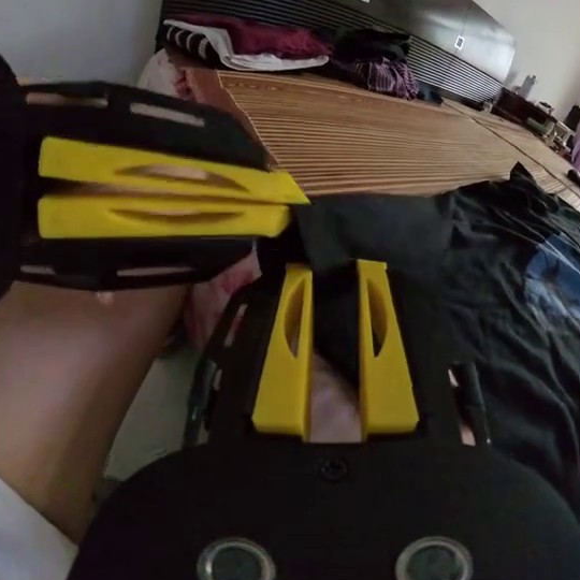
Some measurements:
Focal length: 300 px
Report the depth value at the spot at pixel (277,116).
[A] 439 mm
[B] 705 mm
Answer: A
Checking: how far is the spot at pixel (476,85) from the spot at pixel (525,196)?
[A] 596 mm
[B] 1680 mm
[C] 355 mm
[D] 1001 mm
Answer: B
Distance from camera: which is greater, the spot at pixel (423,129) or the spot at pixel (292,418)?
[A] the spot at pixel (292,418)
[B] the spot at pixel (423,129)
Answer: B
In this image, is the spot at pixel (386,425) over 90 mm away from the camera?
[A] No
[B] Yes
Answer: A
how far away is the spot at pixel (238,0) from the camera in this shot
[A] 699 mm
[B] 1192 mm
Answer: A
Depth reading at the spot at pixel (525,196)?
[A] 465 mm
[B] 862 mm
Answer: A
